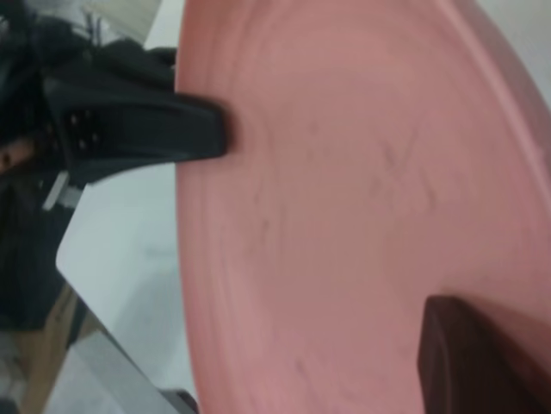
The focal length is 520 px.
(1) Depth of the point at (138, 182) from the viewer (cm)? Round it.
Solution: 74 centimetres.
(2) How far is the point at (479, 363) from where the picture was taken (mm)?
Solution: 97 millimetres.
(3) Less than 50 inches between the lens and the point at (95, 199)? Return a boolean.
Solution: True
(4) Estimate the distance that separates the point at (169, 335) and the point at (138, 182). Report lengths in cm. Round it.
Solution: 26 centimetres.
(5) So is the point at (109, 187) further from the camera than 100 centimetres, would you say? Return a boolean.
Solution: False
